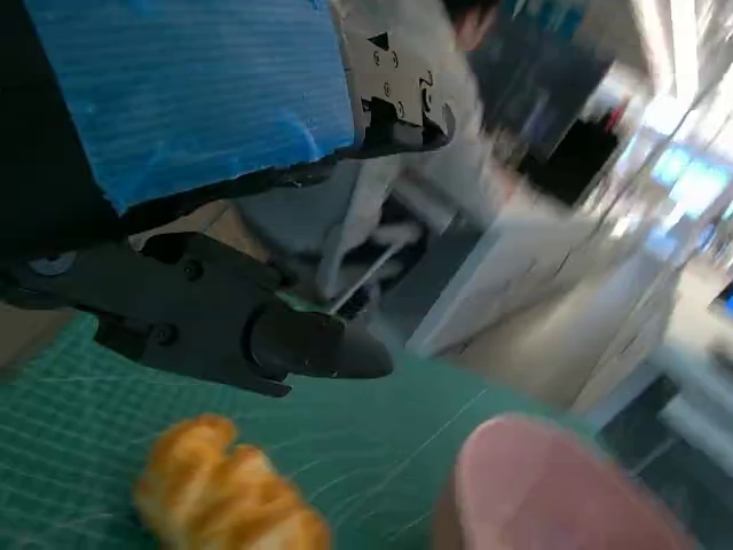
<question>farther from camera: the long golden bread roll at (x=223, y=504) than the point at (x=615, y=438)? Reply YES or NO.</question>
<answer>NO</answer>
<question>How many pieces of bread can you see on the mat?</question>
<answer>One</answer>
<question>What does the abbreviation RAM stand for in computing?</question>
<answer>Random access memory</answer>
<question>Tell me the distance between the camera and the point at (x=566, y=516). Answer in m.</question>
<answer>0.340 m</answer>
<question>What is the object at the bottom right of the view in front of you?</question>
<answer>A pink cup-like object</answer>
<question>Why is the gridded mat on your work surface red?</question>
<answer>It isn't red; it's green.</answer>
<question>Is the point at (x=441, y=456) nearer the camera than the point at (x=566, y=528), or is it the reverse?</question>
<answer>The point at (x=566, y=528)</answer>
